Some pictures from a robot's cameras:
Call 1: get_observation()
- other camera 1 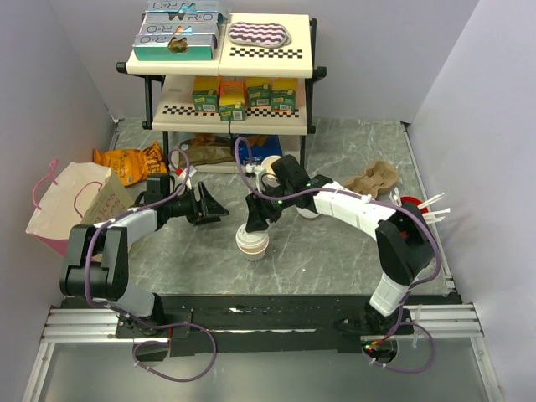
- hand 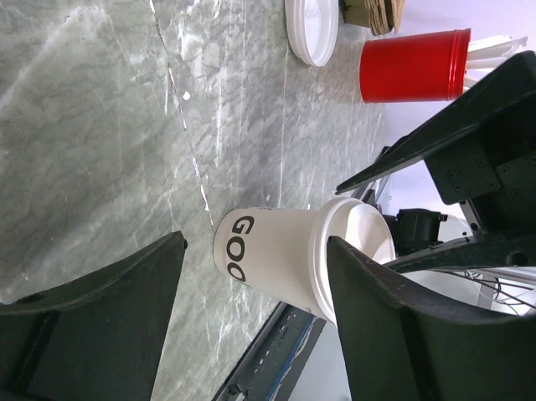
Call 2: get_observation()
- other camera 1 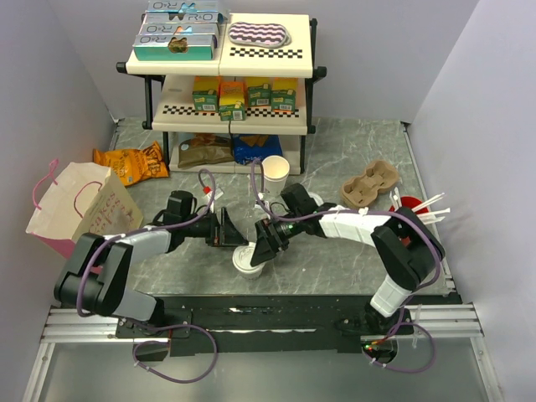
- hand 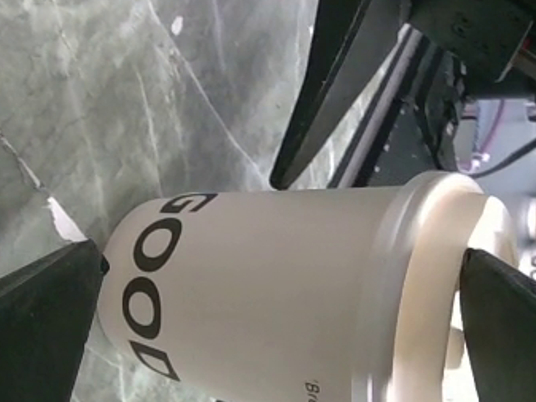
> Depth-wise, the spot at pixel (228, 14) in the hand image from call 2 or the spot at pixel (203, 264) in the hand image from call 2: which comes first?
The spot at pixel (203, 264) in the hand image from call 2.
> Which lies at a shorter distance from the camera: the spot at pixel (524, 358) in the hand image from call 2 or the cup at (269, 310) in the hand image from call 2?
The spot at pixel (524, 358) in the hand image from call 2.
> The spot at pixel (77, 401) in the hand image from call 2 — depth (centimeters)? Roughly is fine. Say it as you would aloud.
Twenty-one centimetres.
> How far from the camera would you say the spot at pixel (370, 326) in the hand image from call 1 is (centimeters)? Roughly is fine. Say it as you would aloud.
Nine centimetres.
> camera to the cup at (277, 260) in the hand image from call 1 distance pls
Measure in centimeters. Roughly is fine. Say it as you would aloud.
Twenty-three centimetres.
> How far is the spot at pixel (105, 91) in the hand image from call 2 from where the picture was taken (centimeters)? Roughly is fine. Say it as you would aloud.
Twenty-one centimetres.
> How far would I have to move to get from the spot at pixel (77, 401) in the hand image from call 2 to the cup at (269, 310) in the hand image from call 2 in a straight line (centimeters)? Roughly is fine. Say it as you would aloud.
Nine centimetres.
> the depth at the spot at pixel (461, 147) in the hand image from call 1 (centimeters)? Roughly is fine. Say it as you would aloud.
Twenty-one centimetres.
